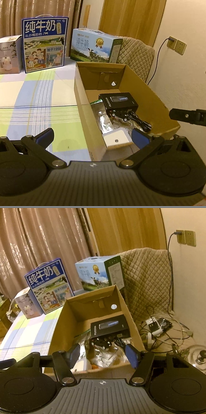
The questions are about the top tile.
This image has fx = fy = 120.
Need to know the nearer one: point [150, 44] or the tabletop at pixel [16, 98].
the tabletop at pixel [16, 98]

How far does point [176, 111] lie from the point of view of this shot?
19 cm

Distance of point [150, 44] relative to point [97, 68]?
70 cm

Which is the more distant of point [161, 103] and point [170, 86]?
point [170, 86]

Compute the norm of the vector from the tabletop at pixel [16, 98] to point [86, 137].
32 cm

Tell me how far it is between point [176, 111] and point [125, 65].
34 cm

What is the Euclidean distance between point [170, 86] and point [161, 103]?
60 cm

